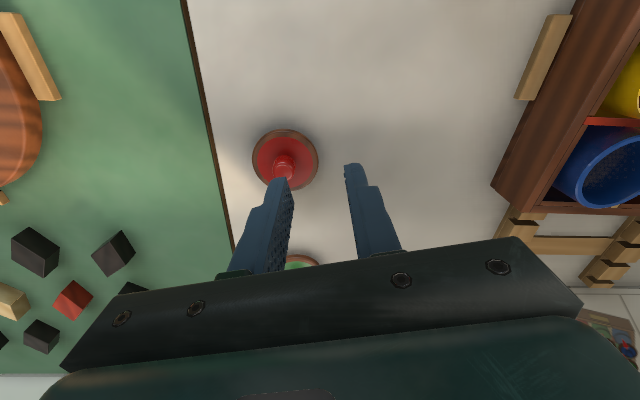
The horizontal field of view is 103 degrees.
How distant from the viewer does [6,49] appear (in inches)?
6.31

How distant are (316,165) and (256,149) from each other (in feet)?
0.157

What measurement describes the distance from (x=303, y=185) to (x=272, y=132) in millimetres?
50

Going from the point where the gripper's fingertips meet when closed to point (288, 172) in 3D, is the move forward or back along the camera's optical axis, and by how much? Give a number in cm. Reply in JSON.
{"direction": "forward", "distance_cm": 3.5}

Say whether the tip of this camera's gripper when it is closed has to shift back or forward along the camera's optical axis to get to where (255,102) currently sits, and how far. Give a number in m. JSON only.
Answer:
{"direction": "forward", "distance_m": 0.034}

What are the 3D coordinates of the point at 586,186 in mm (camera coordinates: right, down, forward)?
(201, -10, 192)

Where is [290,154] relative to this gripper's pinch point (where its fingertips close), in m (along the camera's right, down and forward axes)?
(-0.022, -0.026, 0.045)

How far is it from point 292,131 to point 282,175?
34 millimetres

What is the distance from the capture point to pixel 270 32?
16.4cm

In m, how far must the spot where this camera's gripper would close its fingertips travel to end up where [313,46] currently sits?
0.094

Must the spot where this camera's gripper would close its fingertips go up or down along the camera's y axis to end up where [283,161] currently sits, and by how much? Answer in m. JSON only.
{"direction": "up", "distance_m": 0.019}

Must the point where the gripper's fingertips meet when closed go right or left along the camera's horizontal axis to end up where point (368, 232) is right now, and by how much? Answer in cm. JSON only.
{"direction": "right", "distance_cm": 1.9}

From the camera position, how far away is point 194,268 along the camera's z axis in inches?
10.97

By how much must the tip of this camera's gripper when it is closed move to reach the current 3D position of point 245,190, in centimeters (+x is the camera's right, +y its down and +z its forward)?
(-6.5, 0.1, 7.4)

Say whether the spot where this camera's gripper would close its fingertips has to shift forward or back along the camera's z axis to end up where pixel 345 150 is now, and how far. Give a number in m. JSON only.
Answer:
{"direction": "forward", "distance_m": 0.055}

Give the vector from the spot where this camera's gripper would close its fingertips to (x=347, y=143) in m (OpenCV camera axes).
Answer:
(0.023, -0.036, 0.052)

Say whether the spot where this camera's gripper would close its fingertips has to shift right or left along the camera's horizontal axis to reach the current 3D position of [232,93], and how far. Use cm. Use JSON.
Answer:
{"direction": "left", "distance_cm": 6.2}

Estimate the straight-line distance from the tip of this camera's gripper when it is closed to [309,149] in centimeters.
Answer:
5.3

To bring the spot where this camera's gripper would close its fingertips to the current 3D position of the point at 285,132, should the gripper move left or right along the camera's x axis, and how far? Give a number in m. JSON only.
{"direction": "left", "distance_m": 0.024}

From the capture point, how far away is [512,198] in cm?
20.0
